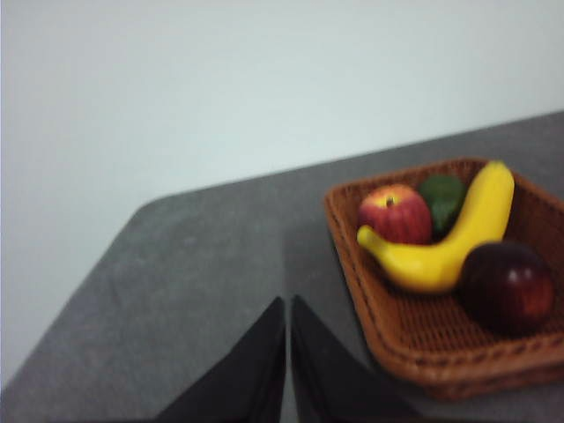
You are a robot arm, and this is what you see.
Question: Of pixel 262,98 and the banana at 449,239, which has the smaller depth?
Answer: the banana at 449,239

Question: How far into the scene is pixel 315,330, counting from the camera? (Unit: cm) Roughly is fine.
Answer: 10 cm

Question: Is the plum at 507,285 more distant from the camera than 20 cm?
Answer: yes

Question: In this picture, how far from the camera is pixel 488,21? (Unit: cm) Roughly is fine.
Answer: 66 cm

Question: Is pixel 29,391 less than 87 cm from the camera?
Answer: yes

